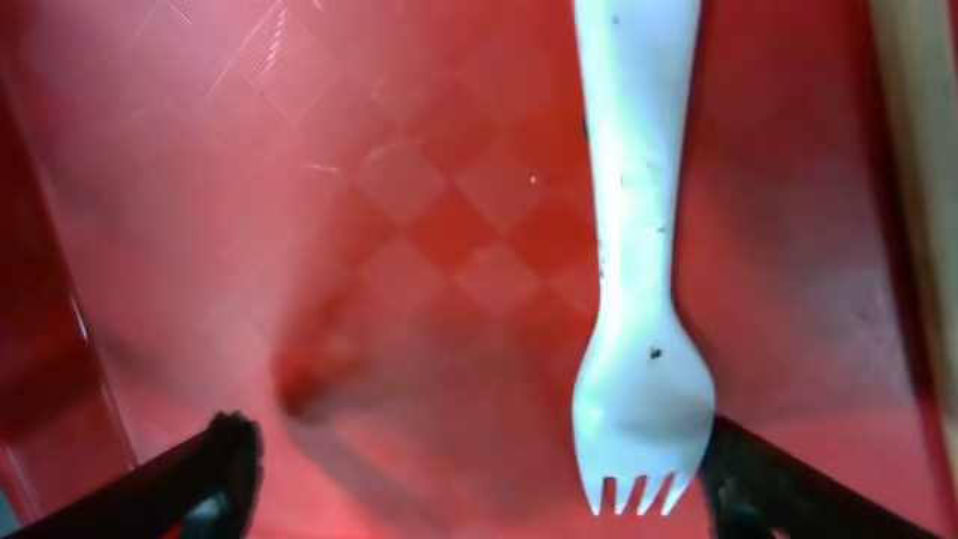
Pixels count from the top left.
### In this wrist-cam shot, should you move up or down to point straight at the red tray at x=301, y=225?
up

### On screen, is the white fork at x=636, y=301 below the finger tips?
no

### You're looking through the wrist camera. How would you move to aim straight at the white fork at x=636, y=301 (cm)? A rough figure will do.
right 3 cm, up 3 cm

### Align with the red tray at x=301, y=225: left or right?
left

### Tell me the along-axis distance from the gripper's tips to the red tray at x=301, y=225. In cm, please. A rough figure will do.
about 1 cm

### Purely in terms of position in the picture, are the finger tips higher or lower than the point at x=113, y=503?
higher

